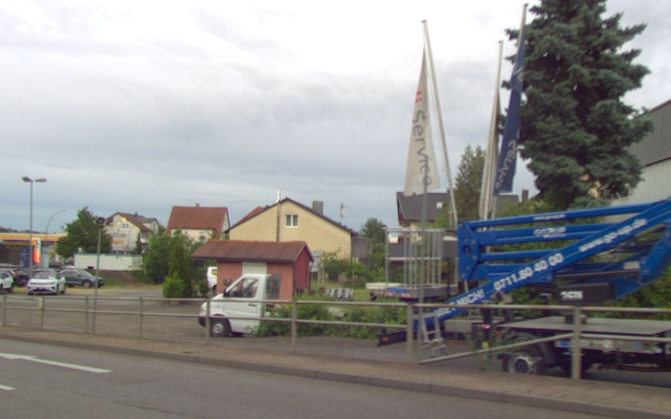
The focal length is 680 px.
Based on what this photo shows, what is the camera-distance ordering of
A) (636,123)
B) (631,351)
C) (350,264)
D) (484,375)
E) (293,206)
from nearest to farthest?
(631,351), (484,375), (636,123), (350,264), (293,206)

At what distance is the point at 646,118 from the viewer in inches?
614

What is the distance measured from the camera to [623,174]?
16.0 meters

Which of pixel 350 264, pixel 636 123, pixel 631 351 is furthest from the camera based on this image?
pixel 350 264

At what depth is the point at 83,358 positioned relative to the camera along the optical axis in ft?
41.0

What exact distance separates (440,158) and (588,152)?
3.64 metres

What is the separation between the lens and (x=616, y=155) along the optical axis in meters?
16.7

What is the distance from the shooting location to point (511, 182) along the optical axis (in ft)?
53.5

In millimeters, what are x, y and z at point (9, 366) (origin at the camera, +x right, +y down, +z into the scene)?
(-5565, 2604, 11506)

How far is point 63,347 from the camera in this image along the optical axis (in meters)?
14.8

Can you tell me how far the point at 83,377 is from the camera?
9960 millimetres

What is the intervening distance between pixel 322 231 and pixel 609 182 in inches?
1936

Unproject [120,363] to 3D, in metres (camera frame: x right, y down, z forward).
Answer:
(-3.75, 2.62, 11.76)

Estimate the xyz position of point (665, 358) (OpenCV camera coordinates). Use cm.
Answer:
(437, 192, 881)

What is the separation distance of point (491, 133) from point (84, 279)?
4842cm

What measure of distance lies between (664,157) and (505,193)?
1013 centimetres

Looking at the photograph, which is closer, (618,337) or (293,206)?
(618,337)

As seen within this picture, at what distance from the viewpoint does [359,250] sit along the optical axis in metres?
64.9

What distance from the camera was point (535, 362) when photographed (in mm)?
9691

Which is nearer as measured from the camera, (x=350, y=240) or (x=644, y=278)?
(x=644, y=278)

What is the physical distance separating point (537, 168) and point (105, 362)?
34.4 feet

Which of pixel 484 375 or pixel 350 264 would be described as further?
pixel 350 264

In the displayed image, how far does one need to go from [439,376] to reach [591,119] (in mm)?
10607
